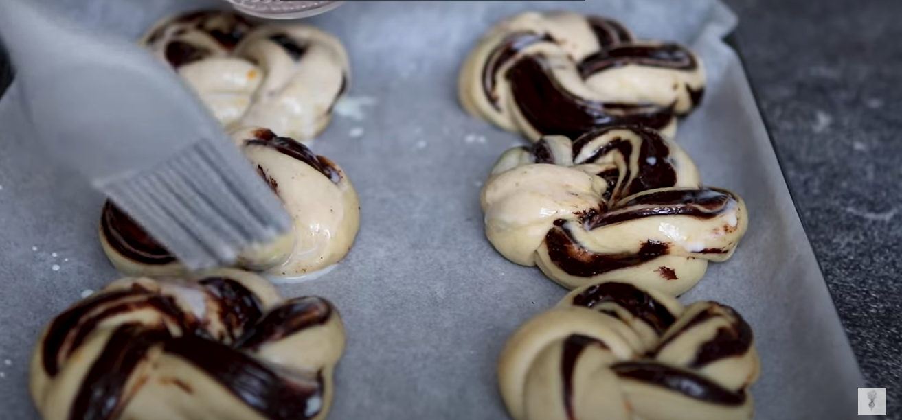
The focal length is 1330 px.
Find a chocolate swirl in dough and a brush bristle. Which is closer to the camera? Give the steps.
Chocolate swirl in dough: at (610, 211), depth ≈ 47.0 cm
Brush bristle: at (203, 204), depth ≈ 41.5 cm
Depths: 41.5 < 47.0
Closer to the camera: brush bristle
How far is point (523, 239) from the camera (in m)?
0.47
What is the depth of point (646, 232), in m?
0.46
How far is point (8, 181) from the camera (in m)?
0.49
